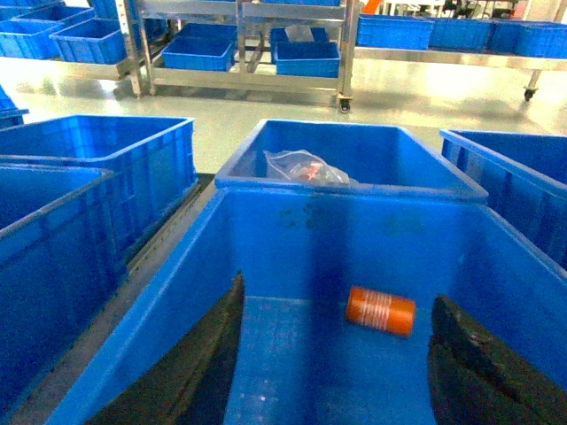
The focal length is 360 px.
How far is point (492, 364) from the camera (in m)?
0.071
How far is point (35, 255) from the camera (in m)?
0.341
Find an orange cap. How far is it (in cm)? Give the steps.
Location: (380, 310)
Edge pixels: (348, 303), (414, 320)
Apparent size = √((414 − 348)² + (320 − 303)²) = 68 px
True size ≈ 7.6 cm
Depth = focal length × true size / apparent size = 360 × 7.6 / 68 = 40.2 cm
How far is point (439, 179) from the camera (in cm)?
55.5
